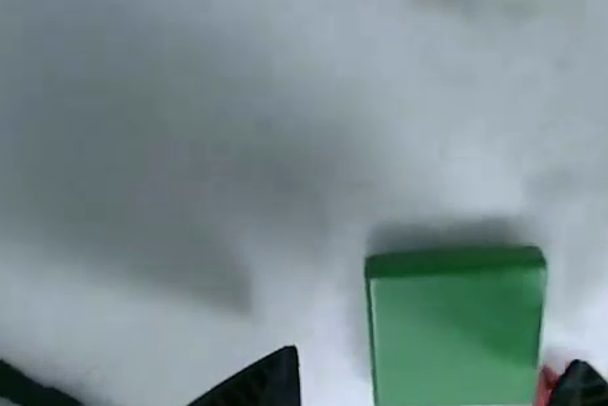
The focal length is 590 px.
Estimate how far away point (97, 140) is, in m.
0.123
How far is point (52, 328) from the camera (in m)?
0.144
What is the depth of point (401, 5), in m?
0.111
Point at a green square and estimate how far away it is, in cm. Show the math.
Position in the image: (454, 312)
Edge pixels: (369, 329), (540, 324)
Apparent size = √((540 - 369)² + (329 - 324)²) = 171 px
Physical size ≈ 3.8 cm
Distance = focal length · physical size / apparent size = 590 · 3.8 / 171 = 13.1 cm
